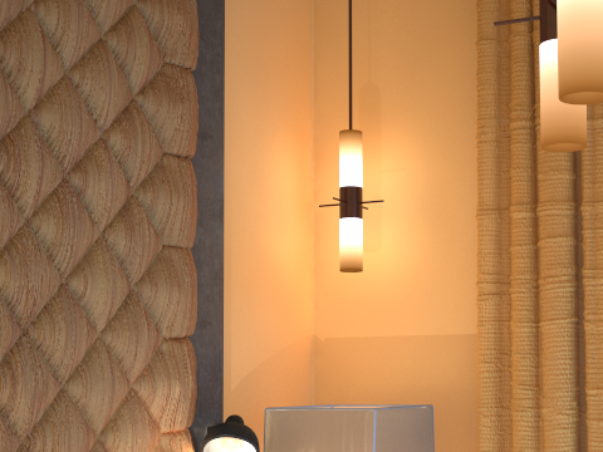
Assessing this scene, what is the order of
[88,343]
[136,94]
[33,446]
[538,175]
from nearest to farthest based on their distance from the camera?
[33,446] < [88,343] < [136,94] < [538,175]

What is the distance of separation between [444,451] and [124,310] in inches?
56.0

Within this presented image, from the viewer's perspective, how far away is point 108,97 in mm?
3363

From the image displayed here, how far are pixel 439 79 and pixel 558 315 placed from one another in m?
1.11

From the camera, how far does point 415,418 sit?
3.80m

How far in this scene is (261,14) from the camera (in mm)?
4320

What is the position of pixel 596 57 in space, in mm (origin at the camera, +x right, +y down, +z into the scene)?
(449, -259, 1683)

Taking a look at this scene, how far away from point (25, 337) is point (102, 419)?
366 millimetres

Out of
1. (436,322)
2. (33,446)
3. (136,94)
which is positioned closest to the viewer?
(33,446)

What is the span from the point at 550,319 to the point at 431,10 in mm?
1366

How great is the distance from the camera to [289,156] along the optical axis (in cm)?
442

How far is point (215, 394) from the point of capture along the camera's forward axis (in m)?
3.78

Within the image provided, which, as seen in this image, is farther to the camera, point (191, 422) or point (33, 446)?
point (191, 422)

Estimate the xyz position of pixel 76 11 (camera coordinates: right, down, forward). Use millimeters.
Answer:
(-622, -594, 3270)

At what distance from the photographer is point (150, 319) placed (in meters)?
3.46

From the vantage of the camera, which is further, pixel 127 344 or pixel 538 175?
pixel 538 175

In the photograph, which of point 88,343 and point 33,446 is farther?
point 88,343

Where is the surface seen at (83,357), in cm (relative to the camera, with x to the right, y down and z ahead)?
(-61, 37, 323)

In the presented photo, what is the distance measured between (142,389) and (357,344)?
118 centimetres

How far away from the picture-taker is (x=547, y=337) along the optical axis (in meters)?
3.75

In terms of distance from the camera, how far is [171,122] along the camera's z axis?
3615 millimetres

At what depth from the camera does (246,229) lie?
4.12 m

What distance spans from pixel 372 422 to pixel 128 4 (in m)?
1.49
